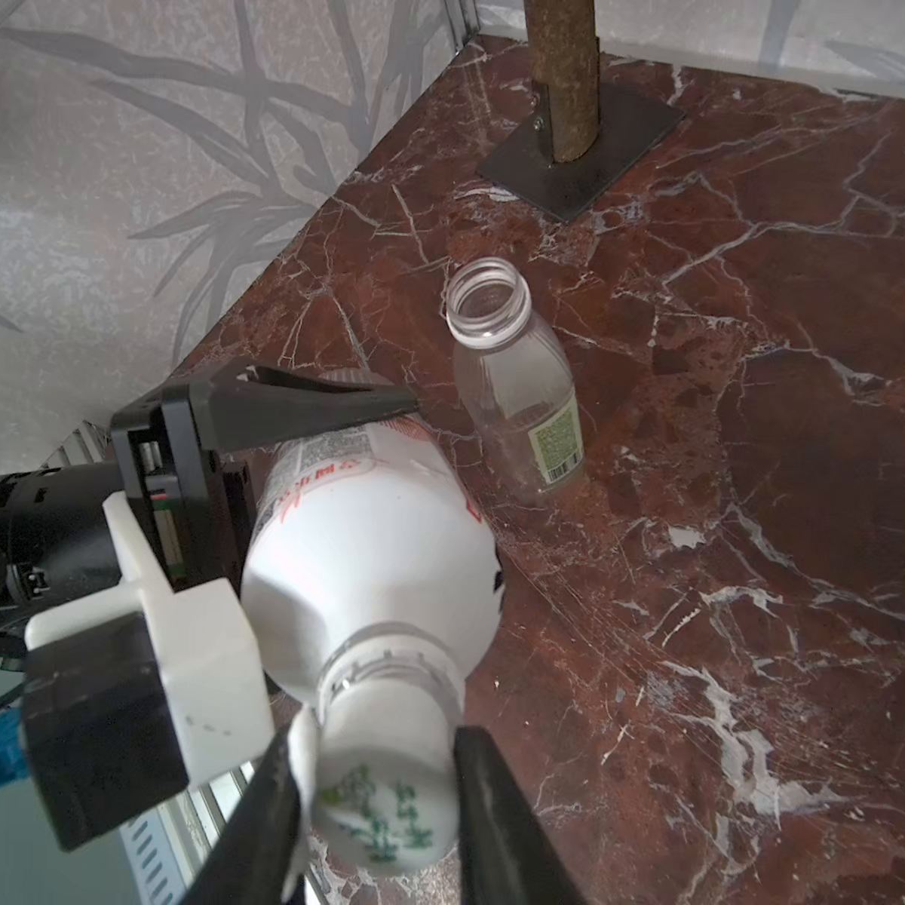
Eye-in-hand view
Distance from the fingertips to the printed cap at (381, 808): 16 mm.
